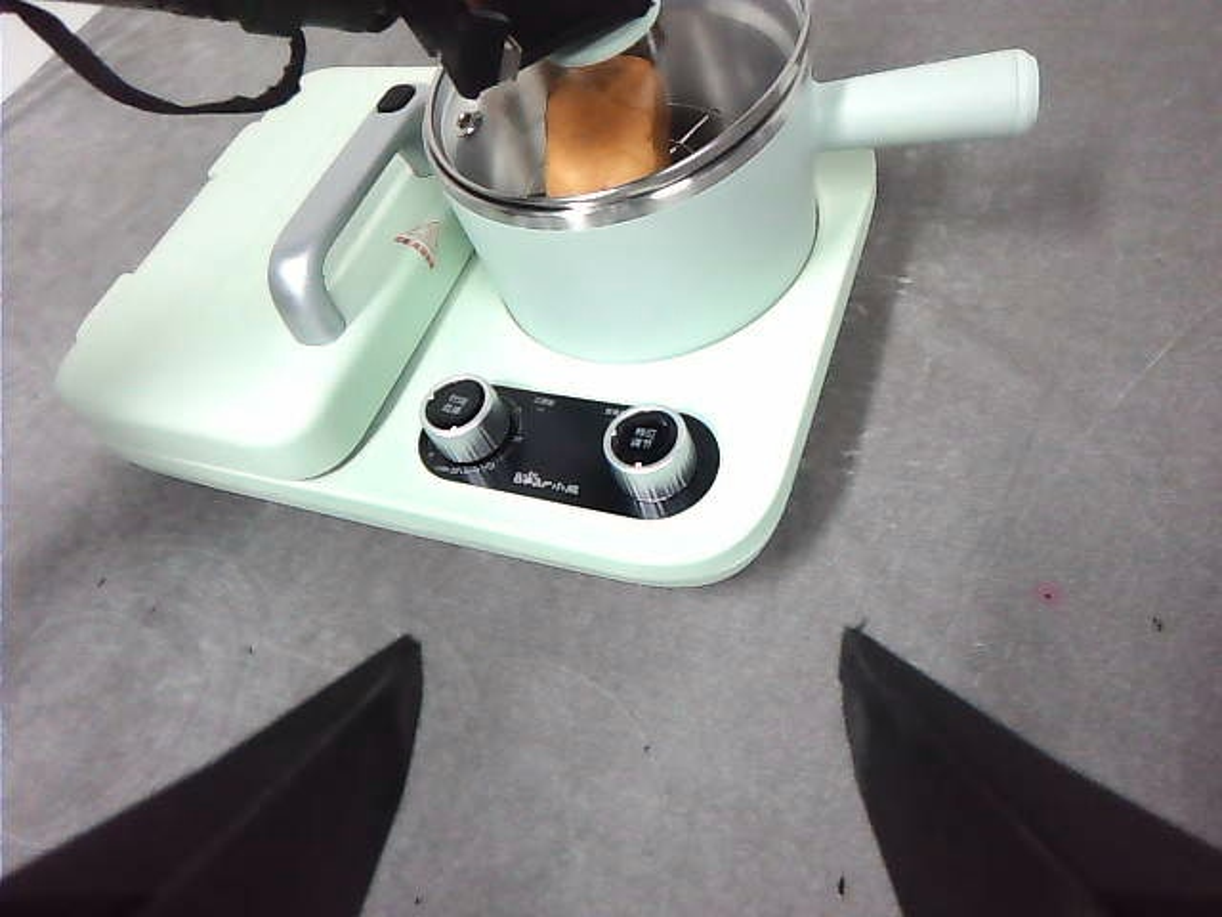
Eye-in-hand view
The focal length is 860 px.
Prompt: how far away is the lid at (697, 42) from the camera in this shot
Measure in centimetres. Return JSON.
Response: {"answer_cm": 37.8}

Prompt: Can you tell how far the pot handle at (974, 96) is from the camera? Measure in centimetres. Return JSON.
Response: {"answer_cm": 32.8}

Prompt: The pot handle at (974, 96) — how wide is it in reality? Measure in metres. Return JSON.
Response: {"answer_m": 0.028}

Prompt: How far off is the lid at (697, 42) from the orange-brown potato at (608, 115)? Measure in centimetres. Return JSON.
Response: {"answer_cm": 6.5}

